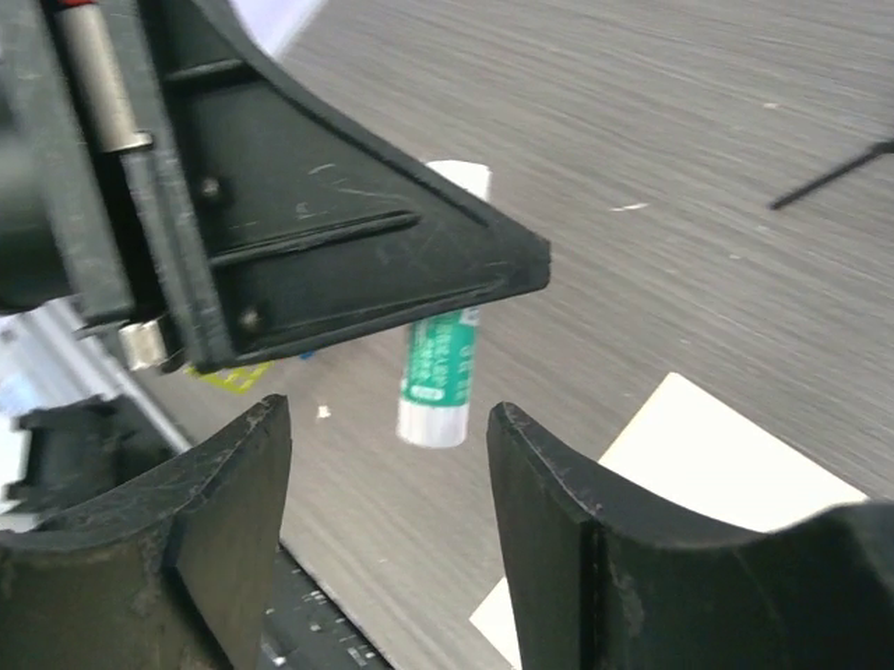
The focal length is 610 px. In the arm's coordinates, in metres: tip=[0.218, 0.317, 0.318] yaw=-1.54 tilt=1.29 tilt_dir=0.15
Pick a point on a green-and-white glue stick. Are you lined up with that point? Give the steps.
Green-and-white glue stick: pixel (437, 376)
Going straight down, the gripper lands at: (404, 426)
Error right in the image ≈ 0.011 m
Error up in the image ≈ 0.012 m
Image right, in the arm's axes = (cos(yaw), sin(yaw)) = (cos(-1.54), sin(-1.54)) = (0.031, -1.000)
Image up, in the arm's axes = (-sin(yaw), cos(yaw)) = (1.000, 0.031)
Move = error right * image right + error up * image up = 0.011 * (0.031, -1.000) + 0.012 * (1.000, 0.031) = (0.012, -0.011) m
Target = tip + move = (0.218, 0.317) + (0.012, -0.011) = (0.230, 0.306) m
Length of the move = sqrt(0.012^2 + (-0.011)^2) = 0.016 m
Lined up (within 0.02 m)? 0.016 < 0.02, so yes
